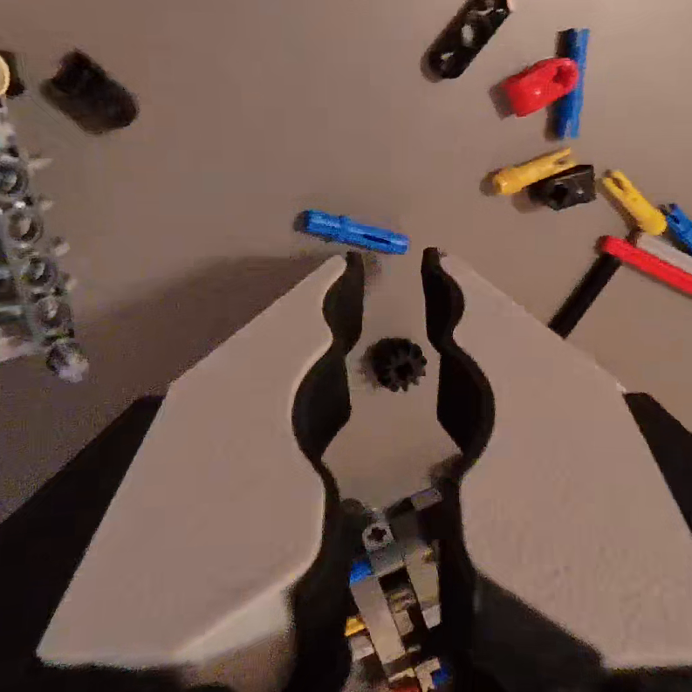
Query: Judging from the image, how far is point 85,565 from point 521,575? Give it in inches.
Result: 1.7 in
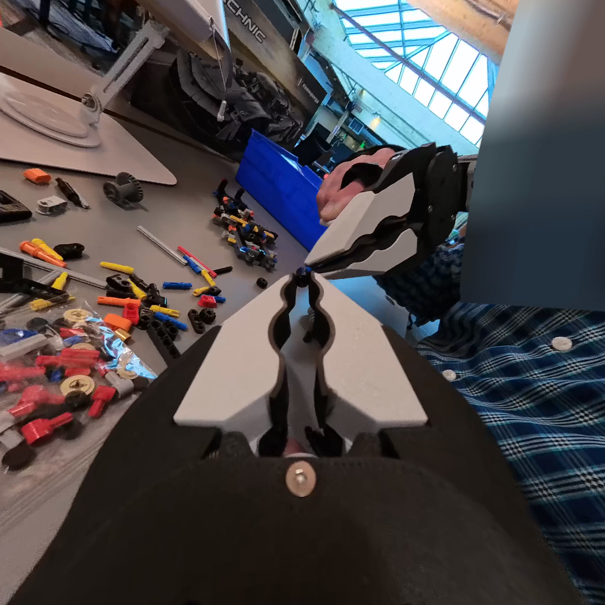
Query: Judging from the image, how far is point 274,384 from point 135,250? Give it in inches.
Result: 8.5 in
